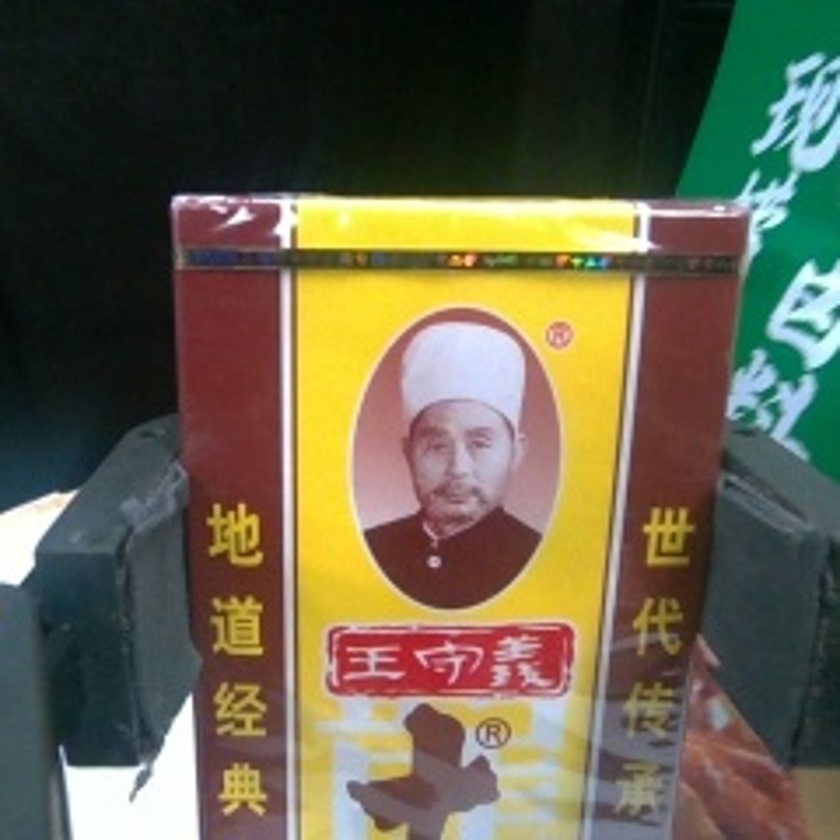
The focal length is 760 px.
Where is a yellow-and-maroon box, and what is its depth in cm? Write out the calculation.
Location: (456, 358)
Endpoints: (190, 518), (708, 518)
Size in pixels = 708 − 190 = 518 px
Physical size ≈ 5.7 cm
Distance = focal length × physical size / size in pixels = 760 × 5.7 / 518 = 8.4 cm
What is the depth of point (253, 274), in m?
0.076
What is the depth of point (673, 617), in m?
0.086
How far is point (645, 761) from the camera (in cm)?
9.1
